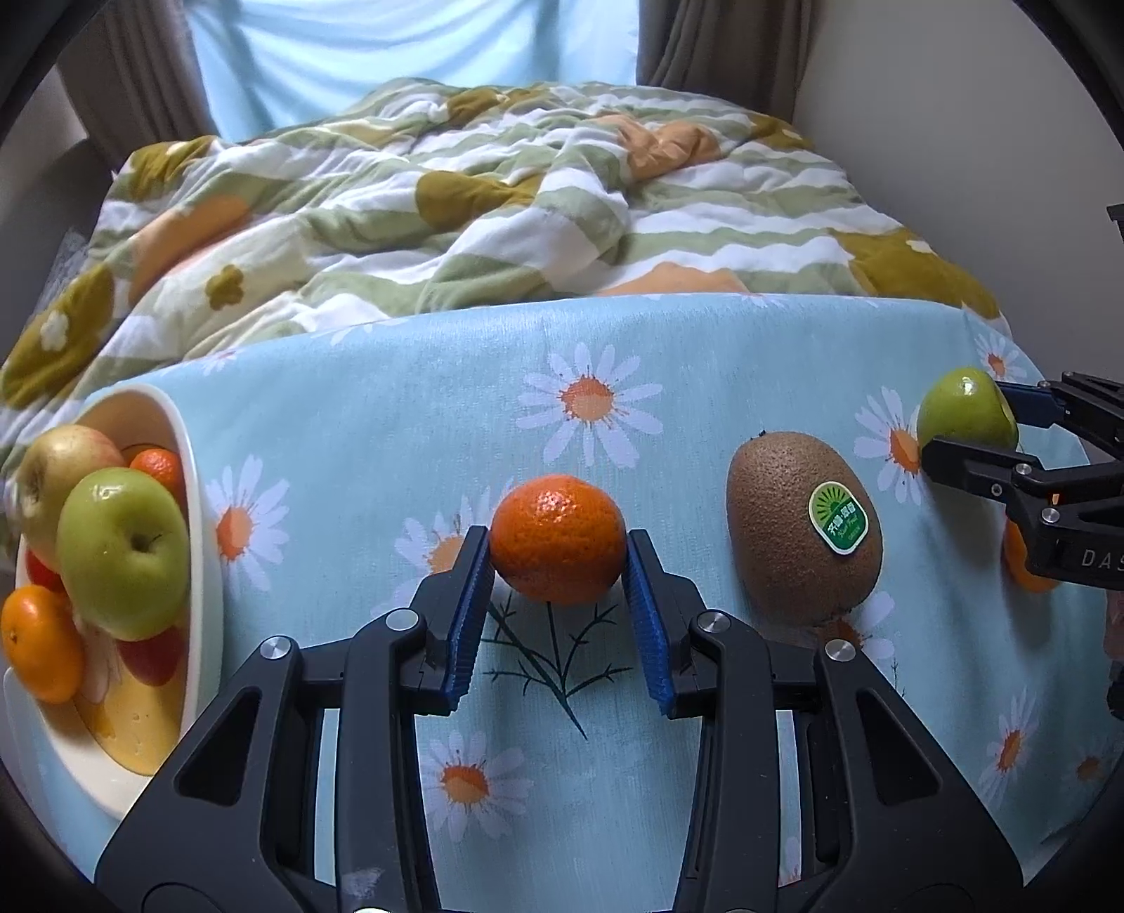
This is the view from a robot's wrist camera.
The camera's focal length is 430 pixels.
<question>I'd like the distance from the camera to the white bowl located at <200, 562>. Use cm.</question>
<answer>Roughly 9.3 cm from the viewpoint.</answer>
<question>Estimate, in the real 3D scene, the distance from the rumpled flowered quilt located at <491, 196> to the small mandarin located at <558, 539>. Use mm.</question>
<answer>Best guess: 501 mm.</answer>
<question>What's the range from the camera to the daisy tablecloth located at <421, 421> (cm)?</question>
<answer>Roughly 15.8 cm from the viewpoint.</answer>
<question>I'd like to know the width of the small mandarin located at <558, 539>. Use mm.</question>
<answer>Maybe 35 mm.</answer>
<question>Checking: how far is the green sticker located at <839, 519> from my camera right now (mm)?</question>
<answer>100 mm from the camera.</answer>
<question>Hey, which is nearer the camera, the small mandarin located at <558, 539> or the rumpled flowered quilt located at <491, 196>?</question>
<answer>The small mandarin.</answer>
